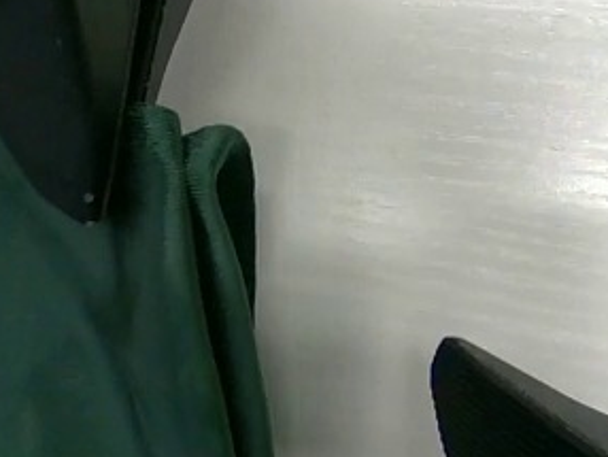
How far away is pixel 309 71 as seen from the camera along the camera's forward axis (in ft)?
0.557

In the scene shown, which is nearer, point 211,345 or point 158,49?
point 158,49

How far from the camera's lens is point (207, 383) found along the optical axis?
161mm

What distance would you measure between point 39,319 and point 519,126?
108 mm

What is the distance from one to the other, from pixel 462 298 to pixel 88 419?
3.30 inches

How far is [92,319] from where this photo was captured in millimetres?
177

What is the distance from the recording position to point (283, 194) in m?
0.172

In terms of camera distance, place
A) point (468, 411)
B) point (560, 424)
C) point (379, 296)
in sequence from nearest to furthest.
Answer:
point (560, 424) → point (468, 411) → point (379, 296)

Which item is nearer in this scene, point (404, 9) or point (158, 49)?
point (158, 49)

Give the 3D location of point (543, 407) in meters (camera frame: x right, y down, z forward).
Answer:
(0.033, 0.025, 0.117)

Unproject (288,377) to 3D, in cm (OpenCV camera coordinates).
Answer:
(-0.4, 3.1, 17.4)

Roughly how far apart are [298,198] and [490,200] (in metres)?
0.037

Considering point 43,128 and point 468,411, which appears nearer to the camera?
point 43,128

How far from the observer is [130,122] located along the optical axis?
133 millimetres

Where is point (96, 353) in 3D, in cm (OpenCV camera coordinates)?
(-4.5, 2.7, 17.7)

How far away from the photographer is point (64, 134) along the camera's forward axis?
4.88 inches

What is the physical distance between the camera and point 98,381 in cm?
17.7

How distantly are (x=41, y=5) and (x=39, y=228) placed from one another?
82mm

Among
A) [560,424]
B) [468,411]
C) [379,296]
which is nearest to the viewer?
[560,424]

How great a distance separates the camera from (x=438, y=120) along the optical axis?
166 millimetres

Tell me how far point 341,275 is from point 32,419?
7.6 cm

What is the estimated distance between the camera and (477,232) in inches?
6.54

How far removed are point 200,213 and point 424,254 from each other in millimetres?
46
